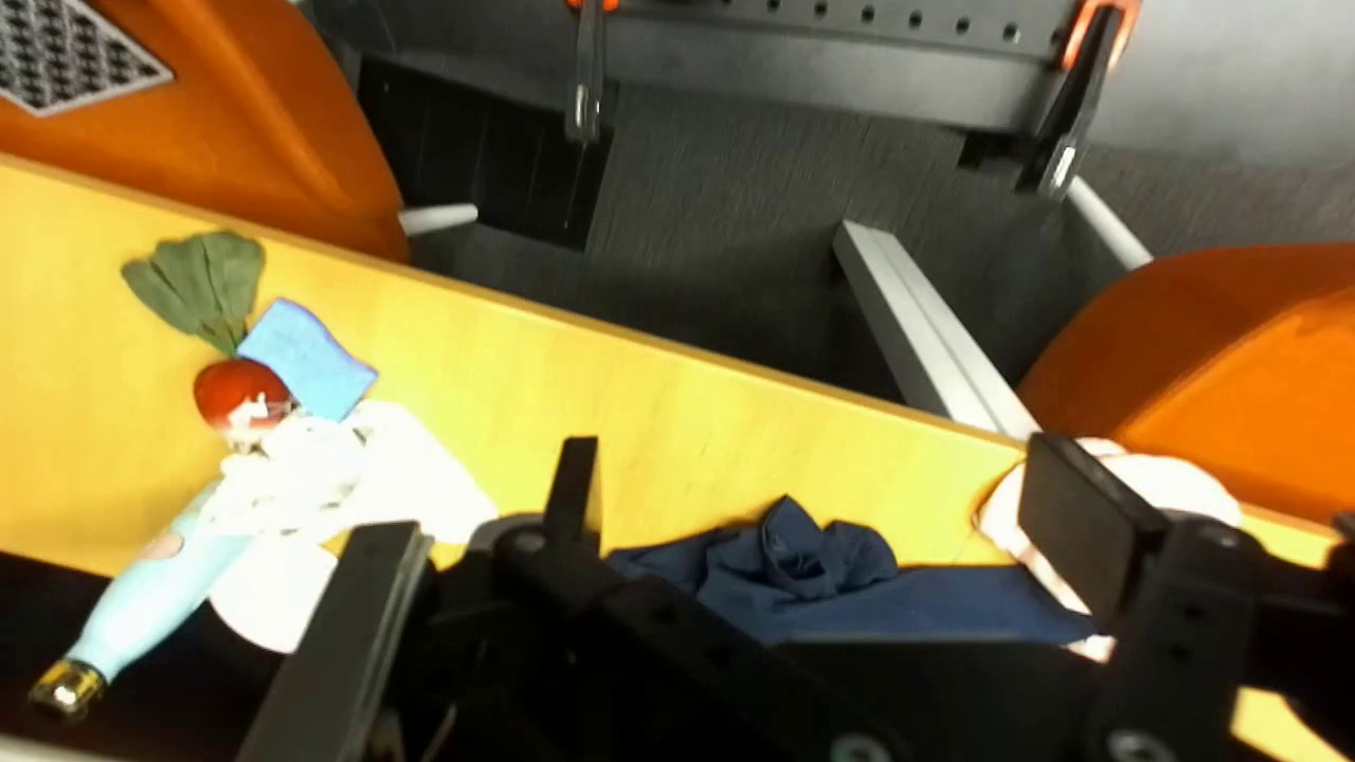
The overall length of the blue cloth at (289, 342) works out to 10.7 cm.
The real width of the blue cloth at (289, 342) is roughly 6.1 cm.
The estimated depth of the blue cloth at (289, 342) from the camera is 68.9 cm.
